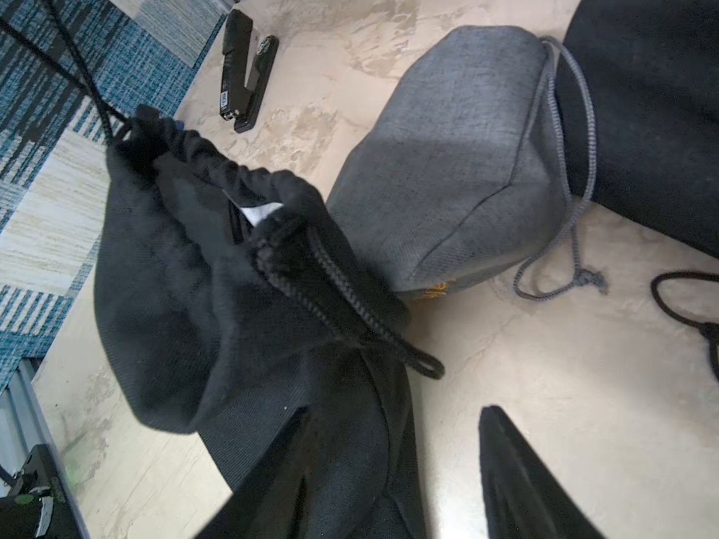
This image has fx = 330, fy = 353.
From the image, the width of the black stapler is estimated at 6.2 centimeters.
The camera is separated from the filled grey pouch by 21.1 centimeters.
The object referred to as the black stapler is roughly 15.6 centimeters long.
